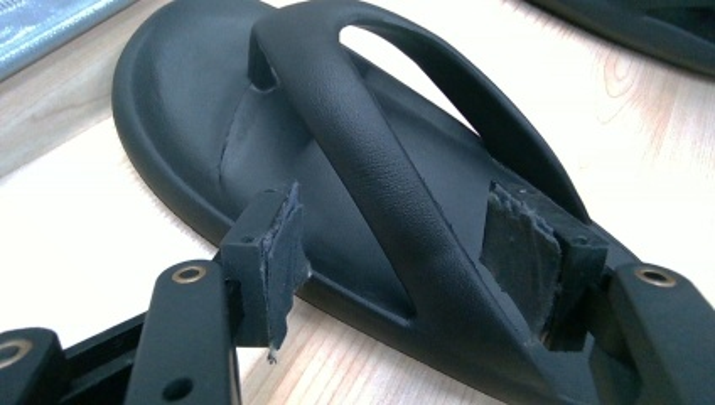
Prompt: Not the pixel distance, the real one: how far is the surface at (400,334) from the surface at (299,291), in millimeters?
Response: Somewhere around 41 millimeters.

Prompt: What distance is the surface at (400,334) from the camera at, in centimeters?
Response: It's about 13.6 centimeters away.

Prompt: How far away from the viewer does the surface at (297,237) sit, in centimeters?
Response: Around 9.9 centimeters.

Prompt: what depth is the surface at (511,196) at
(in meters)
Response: It's about 0.094 meters away.

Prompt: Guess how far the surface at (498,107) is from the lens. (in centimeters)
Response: Around 15.9 centimeters.

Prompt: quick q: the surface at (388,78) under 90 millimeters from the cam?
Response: no

